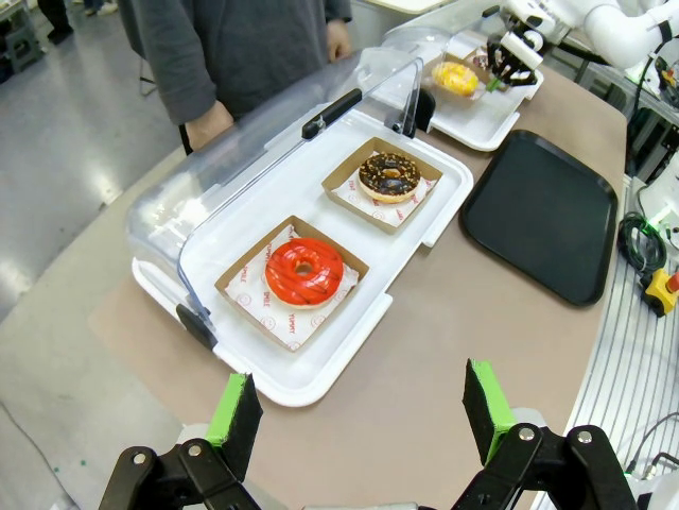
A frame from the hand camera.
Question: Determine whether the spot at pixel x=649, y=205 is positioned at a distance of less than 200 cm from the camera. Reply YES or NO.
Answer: YES

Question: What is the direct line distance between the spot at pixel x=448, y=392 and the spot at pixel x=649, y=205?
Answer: around 84.4 cm

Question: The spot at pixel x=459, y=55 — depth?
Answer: around 83.5 cm

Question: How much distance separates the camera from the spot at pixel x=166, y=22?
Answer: around 44.7 cm

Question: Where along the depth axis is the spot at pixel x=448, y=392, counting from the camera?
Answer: around 43.0 cm

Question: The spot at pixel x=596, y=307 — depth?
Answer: around 50.0 cm

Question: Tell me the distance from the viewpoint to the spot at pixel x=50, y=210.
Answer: around 156.8 cm

